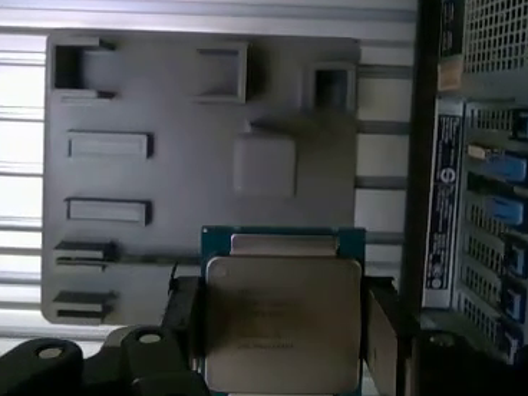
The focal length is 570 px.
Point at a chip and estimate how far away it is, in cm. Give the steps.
Position in the image: (280, 324)
Endpoints: (282, 394), (284, 256)
Size in the image = sqrt((284 - 282)^2 + (394 - 256)^2) = 138 px
Real size: about 3.8 cm
Distance = focal length * real size / size in the image = 570 * 3.8 / 138 = 15.7 cm
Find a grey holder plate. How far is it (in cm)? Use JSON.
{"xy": [167, 104], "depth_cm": 39.4}
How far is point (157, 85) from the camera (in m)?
0.394
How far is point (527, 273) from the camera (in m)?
0.251
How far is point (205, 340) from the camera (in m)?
0.156
